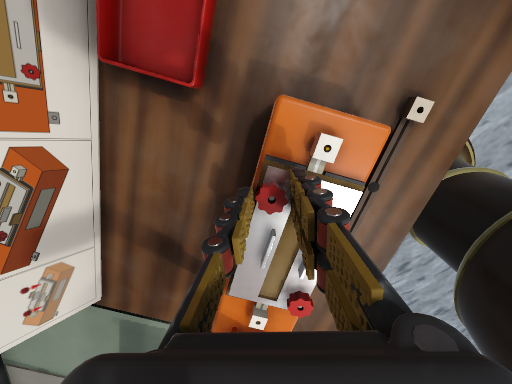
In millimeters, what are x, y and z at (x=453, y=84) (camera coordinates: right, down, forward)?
(193, -105, 209)

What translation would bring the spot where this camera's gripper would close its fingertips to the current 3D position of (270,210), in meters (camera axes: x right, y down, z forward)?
(0.000, 0.006, 0.011)

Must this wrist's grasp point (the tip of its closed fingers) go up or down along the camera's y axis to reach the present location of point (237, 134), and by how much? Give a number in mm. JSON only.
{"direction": "up", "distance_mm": 74}

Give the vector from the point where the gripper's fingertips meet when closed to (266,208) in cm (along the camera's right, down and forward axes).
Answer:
(-0.4, 0.4, 1.1)

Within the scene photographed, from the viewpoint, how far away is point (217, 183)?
26.2 centimetres

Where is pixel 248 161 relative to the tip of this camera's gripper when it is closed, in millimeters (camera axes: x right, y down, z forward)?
(-21, -46, 81)

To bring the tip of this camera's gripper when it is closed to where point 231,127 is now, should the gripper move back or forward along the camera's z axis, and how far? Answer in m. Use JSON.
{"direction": "forward", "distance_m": 0.068}

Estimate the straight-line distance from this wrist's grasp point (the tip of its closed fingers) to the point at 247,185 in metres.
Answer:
0.10

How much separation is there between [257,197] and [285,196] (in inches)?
0.91

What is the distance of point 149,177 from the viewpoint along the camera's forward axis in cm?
26.4

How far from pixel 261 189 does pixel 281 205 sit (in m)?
0.02

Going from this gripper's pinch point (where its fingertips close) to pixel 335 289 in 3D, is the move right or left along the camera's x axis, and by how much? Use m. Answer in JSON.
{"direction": "right", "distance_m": 0.022}

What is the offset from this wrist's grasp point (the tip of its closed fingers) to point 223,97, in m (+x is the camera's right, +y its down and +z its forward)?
(-0.047, -0.110, 0.057)

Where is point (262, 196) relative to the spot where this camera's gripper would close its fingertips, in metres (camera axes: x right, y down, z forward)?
(-0.007, -0.006, 0.007)

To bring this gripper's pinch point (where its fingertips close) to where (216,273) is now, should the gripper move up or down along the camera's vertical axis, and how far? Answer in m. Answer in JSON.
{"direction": "down", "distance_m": 0.026}

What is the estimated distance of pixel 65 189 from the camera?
239mm

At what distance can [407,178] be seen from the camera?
0.809 feet

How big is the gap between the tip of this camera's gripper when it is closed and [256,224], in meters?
0.04

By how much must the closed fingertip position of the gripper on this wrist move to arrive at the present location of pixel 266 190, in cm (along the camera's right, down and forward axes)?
(-0.4, -1.1, 0.5)

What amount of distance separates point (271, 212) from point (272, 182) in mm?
25
